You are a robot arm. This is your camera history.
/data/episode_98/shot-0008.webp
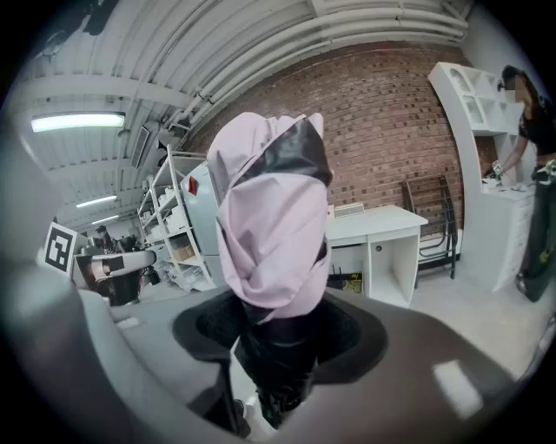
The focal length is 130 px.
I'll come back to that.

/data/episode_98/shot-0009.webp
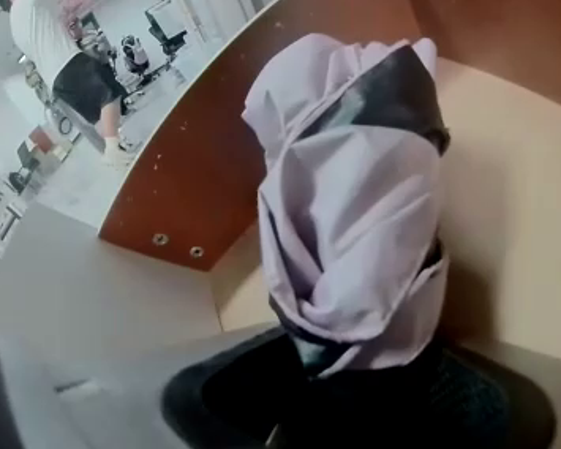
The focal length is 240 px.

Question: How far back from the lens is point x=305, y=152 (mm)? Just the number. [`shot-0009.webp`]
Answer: 61

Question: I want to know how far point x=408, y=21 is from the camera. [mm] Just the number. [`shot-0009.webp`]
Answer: 112

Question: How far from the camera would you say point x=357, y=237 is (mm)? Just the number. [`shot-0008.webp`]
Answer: 677

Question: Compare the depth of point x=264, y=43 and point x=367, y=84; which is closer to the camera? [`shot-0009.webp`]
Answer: point x=367, y=84

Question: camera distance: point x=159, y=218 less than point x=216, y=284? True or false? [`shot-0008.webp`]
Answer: false

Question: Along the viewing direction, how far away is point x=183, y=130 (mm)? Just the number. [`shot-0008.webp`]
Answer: 1590

